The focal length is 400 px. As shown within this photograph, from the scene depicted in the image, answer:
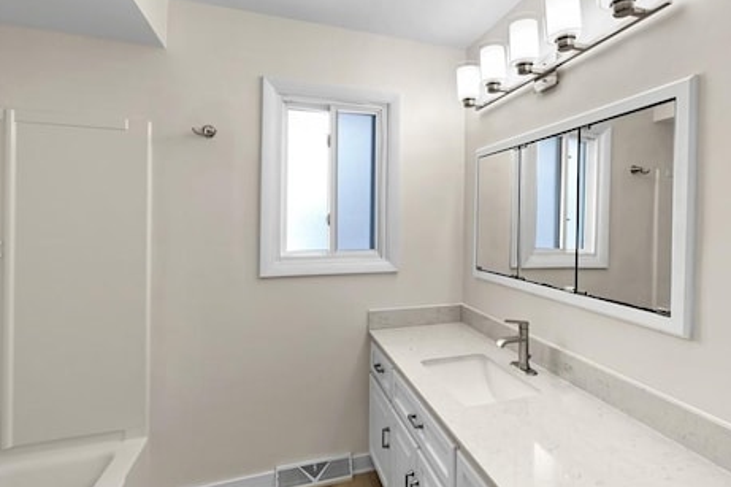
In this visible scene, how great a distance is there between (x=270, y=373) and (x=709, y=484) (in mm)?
1781

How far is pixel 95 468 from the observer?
1.92m

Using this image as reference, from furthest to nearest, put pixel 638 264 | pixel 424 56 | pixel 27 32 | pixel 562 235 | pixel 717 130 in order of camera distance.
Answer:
1. pixel 424 56
2. pixel 27 32
3. pixel 562 235
4. pixel 638 264
5. pixel 717 130

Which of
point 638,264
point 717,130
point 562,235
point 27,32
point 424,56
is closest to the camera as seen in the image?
point 717,130

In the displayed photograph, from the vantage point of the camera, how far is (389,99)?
7.04 ft

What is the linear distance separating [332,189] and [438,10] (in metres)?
1.05

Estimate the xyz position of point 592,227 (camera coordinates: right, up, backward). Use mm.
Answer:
(816, 58, -1347)

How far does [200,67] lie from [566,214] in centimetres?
176

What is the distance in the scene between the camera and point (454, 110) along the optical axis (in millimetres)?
2242

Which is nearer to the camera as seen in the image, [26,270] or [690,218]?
[690,218]

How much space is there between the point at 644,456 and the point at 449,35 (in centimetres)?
201

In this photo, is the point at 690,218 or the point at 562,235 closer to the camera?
the point at 690,218

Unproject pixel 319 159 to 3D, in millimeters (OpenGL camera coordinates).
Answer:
(-235, 468, -2252)

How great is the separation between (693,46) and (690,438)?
1048 mm

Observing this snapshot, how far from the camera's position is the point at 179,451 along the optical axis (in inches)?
81.8

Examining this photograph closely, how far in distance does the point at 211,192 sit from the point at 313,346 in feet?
2.97

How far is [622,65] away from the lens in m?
1.17

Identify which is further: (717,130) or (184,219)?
(184,219)

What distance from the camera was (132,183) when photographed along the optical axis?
1923 mm

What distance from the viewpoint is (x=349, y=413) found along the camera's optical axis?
223 centimetres

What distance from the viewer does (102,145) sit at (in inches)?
74.3

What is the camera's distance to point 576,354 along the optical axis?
55.5 inches

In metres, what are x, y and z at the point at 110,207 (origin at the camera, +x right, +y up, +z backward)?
(-1.08, 0.17, -1.92)
